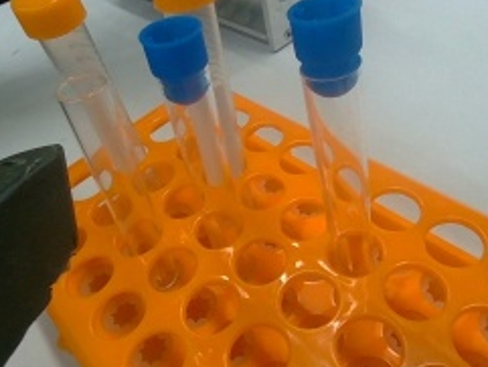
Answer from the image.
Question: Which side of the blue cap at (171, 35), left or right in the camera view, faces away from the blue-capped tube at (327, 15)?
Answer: Left.

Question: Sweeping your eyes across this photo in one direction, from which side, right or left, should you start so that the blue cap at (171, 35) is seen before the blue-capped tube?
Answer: Left.

